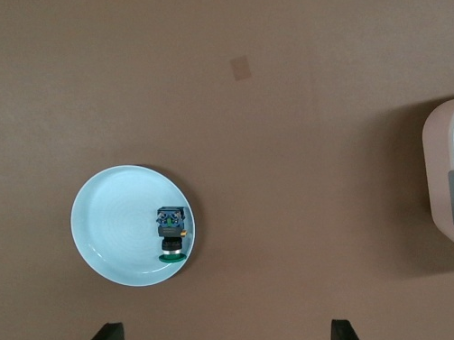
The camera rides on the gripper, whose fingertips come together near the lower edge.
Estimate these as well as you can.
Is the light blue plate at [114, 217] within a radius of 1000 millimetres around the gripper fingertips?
Yes
